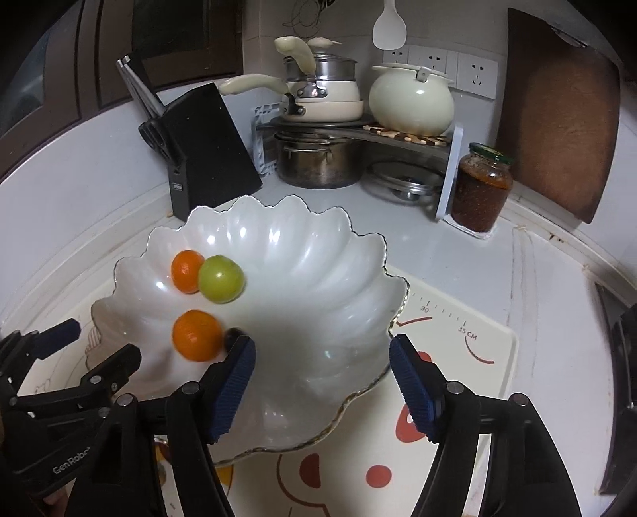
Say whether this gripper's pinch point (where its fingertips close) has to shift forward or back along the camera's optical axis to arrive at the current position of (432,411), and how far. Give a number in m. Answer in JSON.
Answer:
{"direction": "back", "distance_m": 0.065}

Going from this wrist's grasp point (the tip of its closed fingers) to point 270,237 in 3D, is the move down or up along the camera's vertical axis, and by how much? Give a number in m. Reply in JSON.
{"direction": "up", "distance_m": 0.080}

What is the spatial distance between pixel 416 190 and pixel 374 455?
38.6cm

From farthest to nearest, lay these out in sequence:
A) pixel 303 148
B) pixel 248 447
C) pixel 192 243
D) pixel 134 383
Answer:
pixel 303 148, pixel 192 243, pixel 134 383, pixel 248 447

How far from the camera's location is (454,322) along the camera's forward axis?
0.237m

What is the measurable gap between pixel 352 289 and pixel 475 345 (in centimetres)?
14.6

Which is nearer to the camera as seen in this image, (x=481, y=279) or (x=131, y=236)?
(x=481, y=279)

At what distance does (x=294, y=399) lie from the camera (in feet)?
0.563

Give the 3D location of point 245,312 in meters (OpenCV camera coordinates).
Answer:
(-0.078, 0.039, 0.240)

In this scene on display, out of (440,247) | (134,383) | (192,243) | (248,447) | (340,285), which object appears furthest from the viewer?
(440,247)

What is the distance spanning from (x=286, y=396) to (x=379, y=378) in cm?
8.5

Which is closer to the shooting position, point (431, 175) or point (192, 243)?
point (192, 243)

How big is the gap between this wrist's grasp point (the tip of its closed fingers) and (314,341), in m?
0.089

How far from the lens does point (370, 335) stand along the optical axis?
0.187 meters

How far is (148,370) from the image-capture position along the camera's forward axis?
16.9 centimetres

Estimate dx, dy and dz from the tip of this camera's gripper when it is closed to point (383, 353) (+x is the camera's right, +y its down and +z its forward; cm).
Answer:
(3.8, 1.4, 1.9)

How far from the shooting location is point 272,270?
0.282 meters

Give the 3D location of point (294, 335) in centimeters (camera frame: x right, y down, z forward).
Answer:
(-2.6, 5.7, 22.0)

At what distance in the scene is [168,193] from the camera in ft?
1.297

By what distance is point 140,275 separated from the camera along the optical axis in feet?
0.719

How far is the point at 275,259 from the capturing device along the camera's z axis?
11.36 inches

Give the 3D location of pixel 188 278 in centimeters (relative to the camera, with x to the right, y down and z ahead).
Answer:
(-14.1, 0.5, 23.3)

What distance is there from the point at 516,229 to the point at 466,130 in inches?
9.24

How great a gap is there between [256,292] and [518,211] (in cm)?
54.1

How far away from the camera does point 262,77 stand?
11.02 inches

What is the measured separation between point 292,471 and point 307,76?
53.6 centimetres

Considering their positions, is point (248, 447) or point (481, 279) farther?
point (481, 279)
